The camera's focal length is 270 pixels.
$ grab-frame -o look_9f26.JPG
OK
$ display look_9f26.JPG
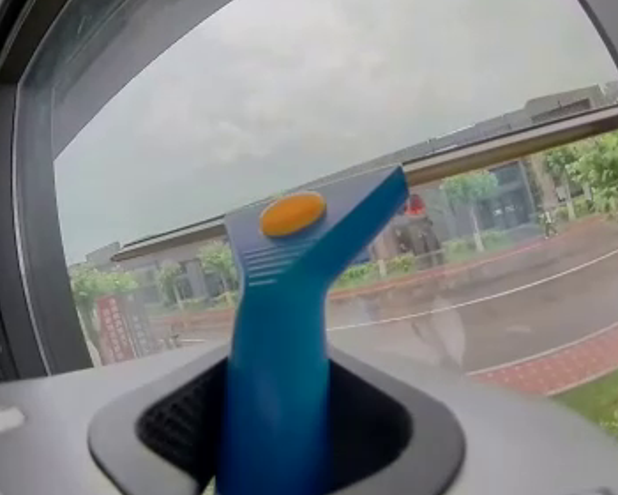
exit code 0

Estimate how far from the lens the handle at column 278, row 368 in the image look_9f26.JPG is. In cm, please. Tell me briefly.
It's roughly 7.7 centimeters from the lens.
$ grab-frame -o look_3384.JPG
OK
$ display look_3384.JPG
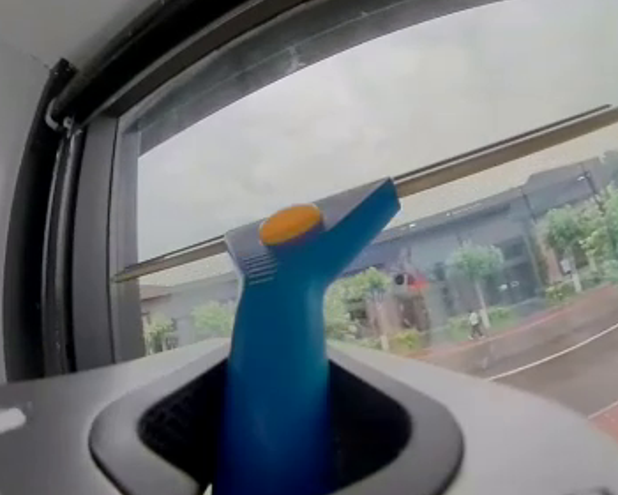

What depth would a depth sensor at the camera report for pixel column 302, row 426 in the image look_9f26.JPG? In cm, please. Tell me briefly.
Somewhere near 7.2 centimeters.
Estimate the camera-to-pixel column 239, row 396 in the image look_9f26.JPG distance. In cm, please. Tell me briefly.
That's 7.6 centimeters.
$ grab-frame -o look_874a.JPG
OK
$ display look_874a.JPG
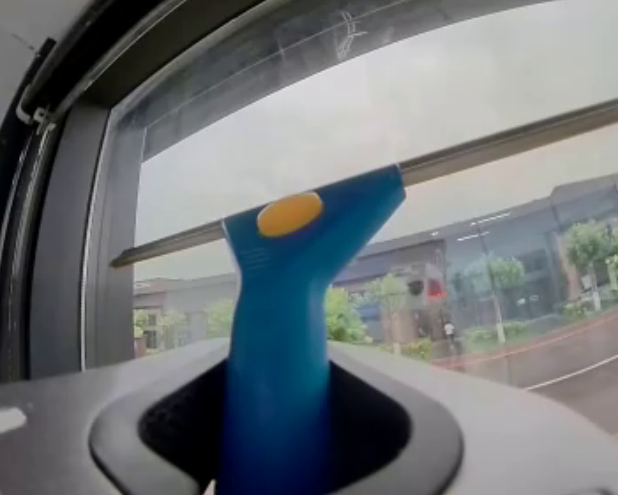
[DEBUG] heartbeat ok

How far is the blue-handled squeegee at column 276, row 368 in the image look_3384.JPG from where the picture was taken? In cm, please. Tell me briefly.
The depth is 8.0 centimeters.
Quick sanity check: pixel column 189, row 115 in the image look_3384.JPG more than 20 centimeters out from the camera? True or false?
True
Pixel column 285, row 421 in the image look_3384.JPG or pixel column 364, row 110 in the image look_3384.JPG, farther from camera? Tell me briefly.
That would be pixel column 364, row 110 in the image look_3384.JPG.
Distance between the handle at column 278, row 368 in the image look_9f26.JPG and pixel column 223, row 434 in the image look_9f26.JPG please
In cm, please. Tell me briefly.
approx 3.0 centimeters
